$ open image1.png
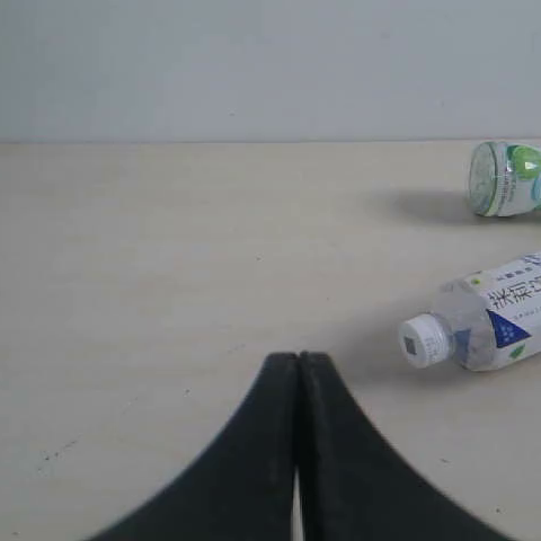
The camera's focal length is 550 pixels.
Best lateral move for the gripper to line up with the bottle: right.
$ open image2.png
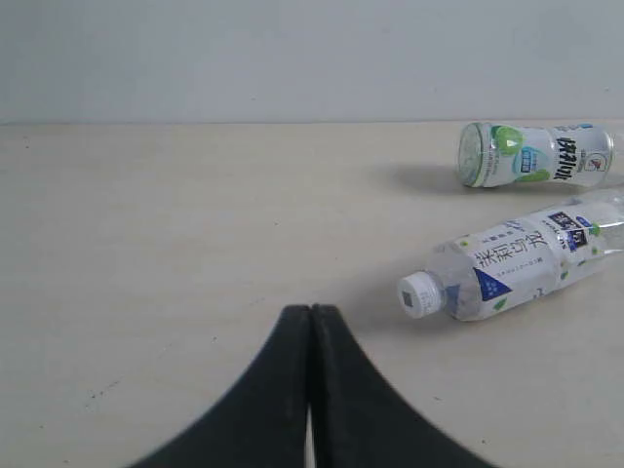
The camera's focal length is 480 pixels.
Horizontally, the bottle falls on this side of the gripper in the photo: right
